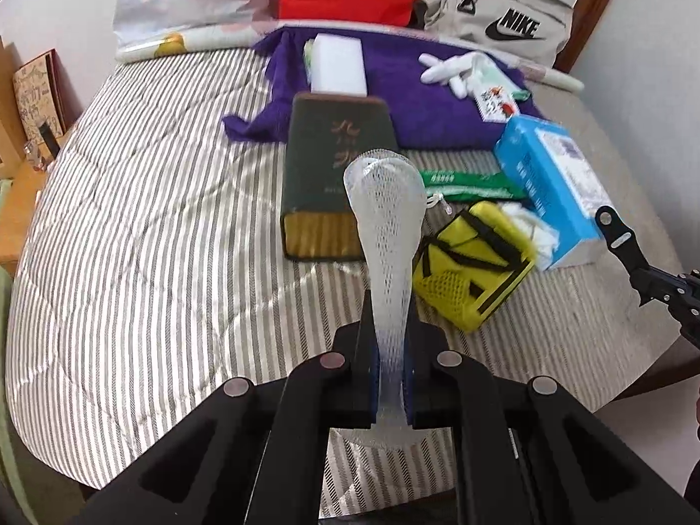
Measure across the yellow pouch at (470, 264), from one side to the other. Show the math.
Real size ≈ 7.3 cm
Edge pixels: (438, 232), (505, 298)
Apparent size = sqrt((505 - 438)^2 + (298 - 232)^2) = 94 px
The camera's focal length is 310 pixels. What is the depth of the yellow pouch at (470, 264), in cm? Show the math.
Depth = focal length * real size / apparent size = 310 * 7.3 / 94 = 24.1 cm
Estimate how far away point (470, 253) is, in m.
0.233
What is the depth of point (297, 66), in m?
0.316
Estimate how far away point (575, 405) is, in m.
0.056
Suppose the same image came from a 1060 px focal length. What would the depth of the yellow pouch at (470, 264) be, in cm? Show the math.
Depth = focal length * real size / apparent size = 1060 * 7.3 / 94 = 82.3 cm
